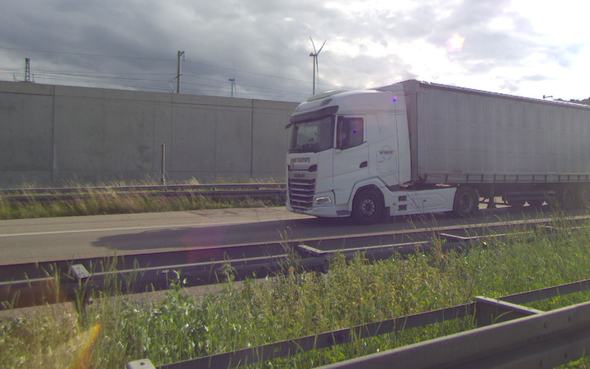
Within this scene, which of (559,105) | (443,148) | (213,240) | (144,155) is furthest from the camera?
(144,155)

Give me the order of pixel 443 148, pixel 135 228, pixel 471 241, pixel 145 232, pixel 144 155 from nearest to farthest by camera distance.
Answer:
pixel 471 241 < pixel 145 232 < pixel 135 228 < pixel 443 148 < pixel 144 155

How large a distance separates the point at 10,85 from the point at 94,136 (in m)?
4.03

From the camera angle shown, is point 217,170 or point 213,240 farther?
point 217,170

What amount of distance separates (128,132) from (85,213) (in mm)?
8343

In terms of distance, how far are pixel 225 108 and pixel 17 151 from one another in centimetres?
1005

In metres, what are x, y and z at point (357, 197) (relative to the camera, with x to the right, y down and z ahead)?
(1.79, 0.35, 13.00)

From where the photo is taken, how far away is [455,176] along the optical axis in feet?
47.0

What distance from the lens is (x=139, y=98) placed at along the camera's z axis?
23.3 metres

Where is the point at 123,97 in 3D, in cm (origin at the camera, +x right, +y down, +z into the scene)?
(-856, -421, 2286)

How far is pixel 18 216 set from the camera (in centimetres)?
1464

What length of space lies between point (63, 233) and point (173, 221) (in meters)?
3.01

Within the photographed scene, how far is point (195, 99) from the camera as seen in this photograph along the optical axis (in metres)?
24.6

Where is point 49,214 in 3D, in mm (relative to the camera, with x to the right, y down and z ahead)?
(-8168, 939, 15505)

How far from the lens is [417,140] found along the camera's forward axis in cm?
1345

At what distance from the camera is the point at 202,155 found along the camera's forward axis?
2497cm

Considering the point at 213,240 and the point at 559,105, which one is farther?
the point at 559,105

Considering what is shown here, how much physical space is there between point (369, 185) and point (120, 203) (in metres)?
9.59

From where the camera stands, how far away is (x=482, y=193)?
49.2 feet

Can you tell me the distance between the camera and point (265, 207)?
17.2 m

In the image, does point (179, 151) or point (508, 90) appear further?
point (179, 151)

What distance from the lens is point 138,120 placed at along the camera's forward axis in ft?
76.4

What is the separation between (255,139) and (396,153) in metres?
14.3
